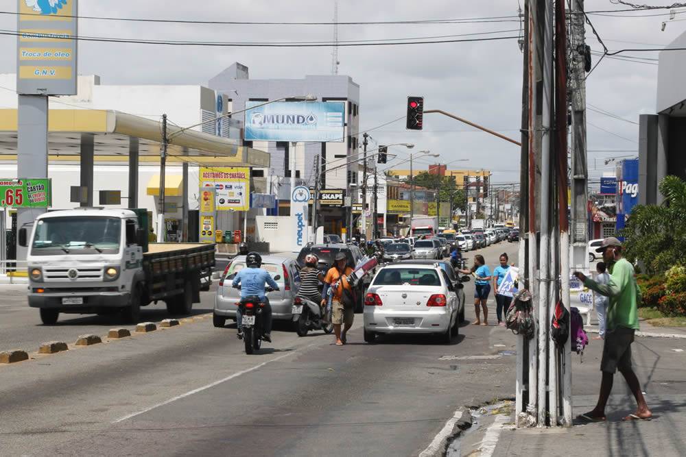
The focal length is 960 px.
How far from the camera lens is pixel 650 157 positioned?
35656 mm

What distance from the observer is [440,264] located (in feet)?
67.8

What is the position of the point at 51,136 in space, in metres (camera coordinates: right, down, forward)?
(-13.01, -4.10, 42.88)

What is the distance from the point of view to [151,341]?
18.4 m

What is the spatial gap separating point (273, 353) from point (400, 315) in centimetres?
281

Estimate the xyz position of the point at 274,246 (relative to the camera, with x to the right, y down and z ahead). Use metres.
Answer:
(-5.57, 1.44, 77.75)

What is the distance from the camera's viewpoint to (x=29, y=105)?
3709cm

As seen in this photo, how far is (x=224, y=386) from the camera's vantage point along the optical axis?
1283cm

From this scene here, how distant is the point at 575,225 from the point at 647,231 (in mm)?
5905

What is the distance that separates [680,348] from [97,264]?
12037mm

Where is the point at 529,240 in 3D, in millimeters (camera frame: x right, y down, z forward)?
(1902, 126, 9789)

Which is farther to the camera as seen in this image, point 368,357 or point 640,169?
point 640,169

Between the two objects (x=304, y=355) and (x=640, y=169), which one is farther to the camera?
(x=640, y=169)

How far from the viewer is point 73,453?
8.49 m

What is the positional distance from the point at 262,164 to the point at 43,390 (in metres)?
60.0

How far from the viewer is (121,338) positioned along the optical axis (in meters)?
18.7

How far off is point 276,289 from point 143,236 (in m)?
6.77

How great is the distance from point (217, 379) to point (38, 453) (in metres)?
5.12

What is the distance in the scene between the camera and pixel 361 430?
32.4 feet

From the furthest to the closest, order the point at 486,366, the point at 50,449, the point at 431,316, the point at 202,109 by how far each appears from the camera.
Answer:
the point at 202,109
the point at 431,316
the point at 486,366
the point at 50,449

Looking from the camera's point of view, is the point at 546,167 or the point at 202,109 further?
the point at 202,109

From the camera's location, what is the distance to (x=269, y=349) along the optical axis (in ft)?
57.6

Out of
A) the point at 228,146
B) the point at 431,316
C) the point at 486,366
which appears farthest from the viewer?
the point at 228,146
